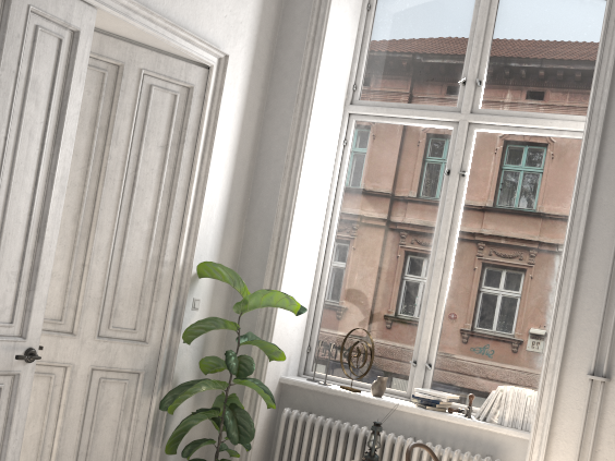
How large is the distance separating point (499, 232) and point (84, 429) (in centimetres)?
291

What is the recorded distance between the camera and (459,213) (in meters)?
6.46

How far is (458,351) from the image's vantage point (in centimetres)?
636

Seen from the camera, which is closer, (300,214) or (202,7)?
(202,7)

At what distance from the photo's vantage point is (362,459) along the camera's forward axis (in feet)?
19.0

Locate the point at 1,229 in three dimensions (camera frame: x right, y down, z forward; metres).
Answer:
(-1.49, 0.00, 4.68)

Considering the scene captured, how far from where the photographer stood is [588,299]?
554cm

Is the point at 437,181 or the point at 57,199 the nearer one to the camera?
the point at 57,199

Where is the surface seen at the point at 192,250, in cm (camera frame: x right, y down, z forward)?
(-72, 12, 603)

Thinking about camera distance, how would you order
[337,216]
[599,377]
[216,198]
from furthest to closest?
1. [337,216]
2. [216,198]
3. [599,377]

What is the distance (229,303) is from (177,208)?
93 centimetres

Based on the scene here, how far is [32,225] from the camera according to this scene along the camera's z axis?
4853mm

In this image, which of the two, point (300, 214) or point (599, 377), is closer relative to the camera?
point (599, 377)

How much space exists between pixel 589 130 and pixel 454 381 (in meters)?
1.84

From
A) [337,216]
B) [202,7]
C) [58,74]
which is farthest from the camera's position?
[337,216]

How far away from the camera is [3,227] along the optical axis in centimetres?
468

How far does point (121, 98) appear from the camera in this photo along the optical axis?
5663 millimetres

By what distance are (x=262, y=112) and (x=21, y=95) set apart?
2225 mm

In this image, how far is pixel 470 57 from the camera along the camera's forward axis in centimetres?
655

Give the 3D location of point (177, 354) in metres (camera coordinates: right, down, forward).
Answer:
(-0.81, 0.78, 5.99)

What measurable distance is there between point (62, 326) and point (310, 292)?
6.32 feet

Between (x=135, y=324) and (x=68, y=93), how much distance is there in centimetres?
155

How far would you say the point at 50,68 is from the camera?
191 inches
